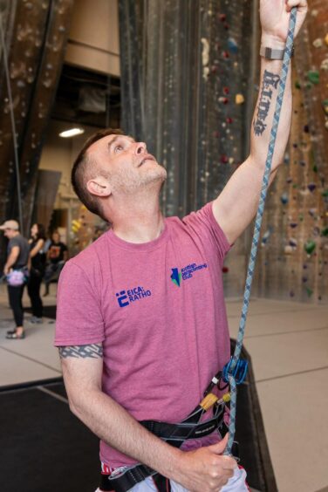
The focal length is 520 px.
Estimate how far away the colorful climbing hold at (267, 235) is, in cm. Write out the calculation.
Endpoints: (270, 227), (262, 246)
Real span ≈ 35.5 cm
Span in pixels = √((270 − 262)² + (246 − 227)²) = 21 px
Depth = focal length × real span / span in pixels = 520 × 35.5 / 21 = 879.0 cm
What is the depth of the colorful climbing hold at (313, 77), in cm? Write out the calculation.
Endpoints: (313, 70), (313, 84)
Real span ≈ 19.7 cm
Span in pixels = 84 − 70 = 14 px
Depth = focal length × real span / span in pixels = 520 × 19.7 / 14 = 731.7 cm
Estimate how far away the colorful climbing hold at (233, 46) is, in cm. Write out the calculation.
Endpoints: (232, 37), (232, 53)
Real span ≈ 24.9 cm
Span in pixels = 53 − 37 = 16 px
Depth = focal length × real span / span in pixels = 520 × 24.9 / 16 = 809.2 cm
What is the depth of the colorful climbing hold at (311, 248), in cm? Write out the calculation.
Endpoints: (310, 240), (310, 255)
Real span ≈ 24.0 cm
Span in pixels = 255 − 240 = 15 px
Depth = focal length × real span / span in pixels = 520 × 24.0 / 15 = 832.0 cm
